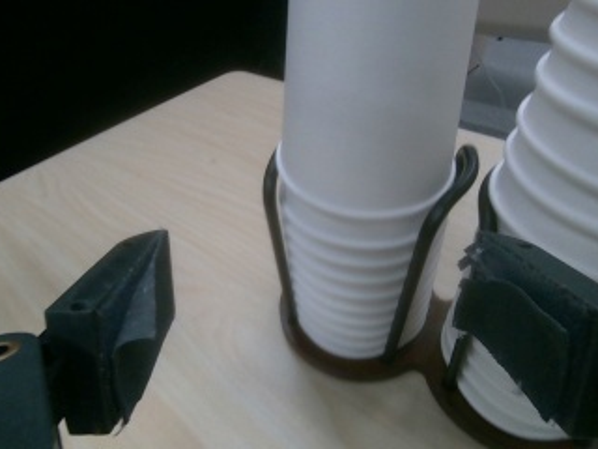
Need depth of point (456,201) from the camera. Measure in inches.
Maybe 6.9 in.
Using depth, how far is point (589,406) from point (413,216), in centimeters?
Close to 11.2 cm.
